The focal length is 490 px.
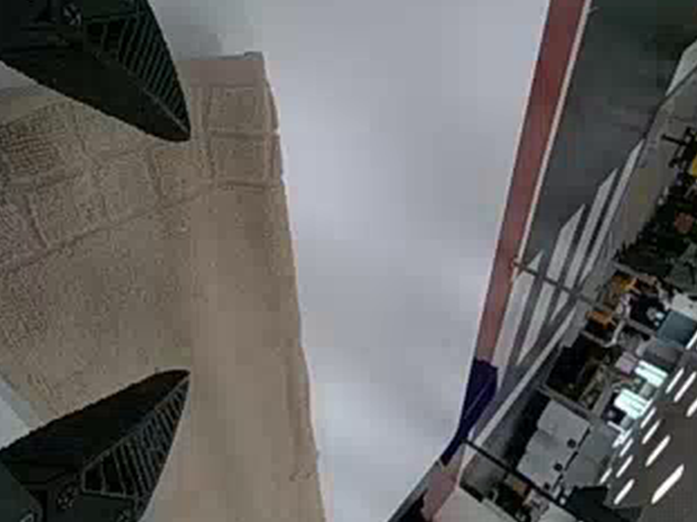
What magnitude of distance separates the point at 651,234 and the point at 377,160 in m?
9.111

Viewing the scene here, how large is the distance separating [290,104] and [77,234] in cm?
13.1

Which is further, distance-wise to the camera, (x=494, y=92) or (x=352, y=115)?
(x=494, y=92)

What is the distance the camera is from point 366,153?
35.6 centimetres

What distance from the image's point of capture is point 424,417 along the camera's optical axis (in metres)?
0.798

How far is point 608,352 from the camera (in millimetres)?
8421

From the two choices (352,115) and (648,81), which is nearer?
(352,115)

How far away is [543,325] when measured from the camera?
626.0 cm

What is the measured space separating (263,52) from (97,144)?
9.5cm

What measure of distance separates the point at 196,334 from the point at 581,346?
9418 millimetres

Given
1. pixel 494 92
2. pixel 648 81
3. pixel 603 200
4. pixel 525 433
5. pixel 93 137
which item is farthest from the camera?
pixel 525 433

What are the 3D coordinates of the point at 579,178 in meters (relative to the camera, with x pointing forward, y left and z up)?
(4.191, -2.063, 0.741)

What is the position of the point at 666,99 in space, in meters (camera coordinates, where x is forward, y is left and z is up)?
(5.508, -3.809, 1.933)

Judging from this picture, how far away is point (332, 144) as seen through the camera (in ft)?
1.063

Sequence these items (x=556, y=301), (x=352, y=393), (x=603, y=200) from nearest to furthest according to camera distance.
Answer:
(x=352, y=393) < (x=603, y=200) < (x=556, y=301)

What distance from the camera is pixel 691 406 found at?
792.7 cm

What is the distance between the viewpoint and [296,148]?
0.302 m

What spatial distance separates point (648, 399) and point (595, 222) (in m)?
4.840

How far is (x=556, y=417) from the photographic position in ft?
26.190

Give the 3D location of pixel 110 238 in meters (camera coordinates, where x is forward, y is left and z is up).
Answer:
(0.237, 0.112, 0.011)

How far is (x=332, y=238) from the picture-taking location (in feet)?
1.230

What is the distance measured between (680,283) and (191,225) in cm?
895.1

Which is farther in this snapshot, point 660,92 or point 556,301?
point 556,301
